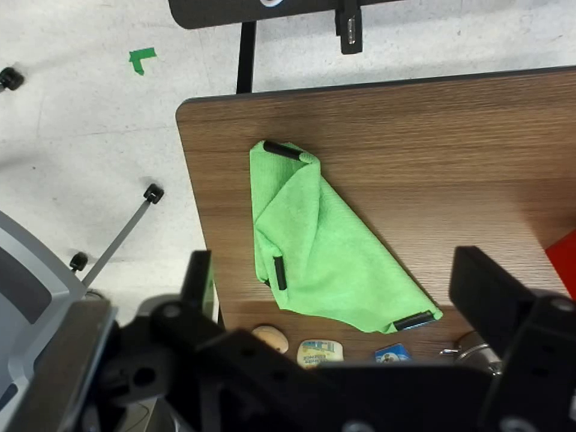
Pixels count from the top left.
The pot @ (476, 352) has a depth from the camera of 60.9 centimeters.
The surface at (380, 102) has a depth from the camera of 44.8 centimeters.
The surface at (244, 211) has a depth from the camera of 54.0 centimeters.
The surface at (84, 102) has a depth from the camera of 131.1 centimeters.
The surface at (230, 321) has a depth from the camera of 65.3 centimeters.
